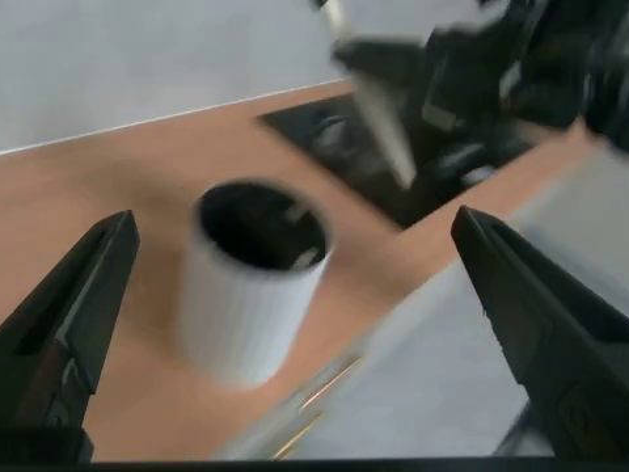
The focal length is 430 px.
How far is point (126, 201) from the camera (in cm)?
65.4
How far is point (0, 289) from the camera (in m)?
0.507
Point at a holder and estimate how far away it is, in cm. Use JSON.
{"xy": [245, 295], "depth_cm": 37.5}
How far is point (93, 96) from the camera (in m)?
0.729
